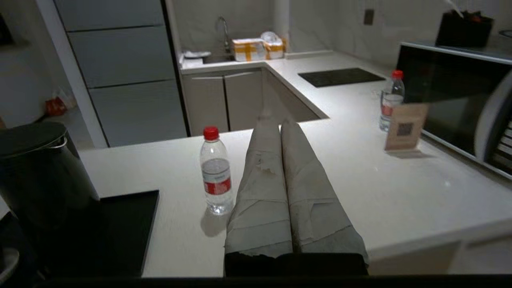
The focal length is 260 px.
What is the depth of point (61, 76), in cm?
342.5
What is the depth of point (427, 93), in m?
0.850
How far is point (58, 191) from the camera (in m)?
0.476
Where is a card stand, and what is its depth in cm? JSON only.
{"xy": [403, 127], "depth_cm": 79.5}
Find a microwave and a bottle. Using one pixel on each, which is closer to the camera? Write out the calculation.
Microwave: pixel (452, 100), depth ≈ 77.0 cm
Bottle: pixel (215, 172), depth ≈ 55.9 cm
Compare the depths: 55.9 < 77.0
Closer: bottle
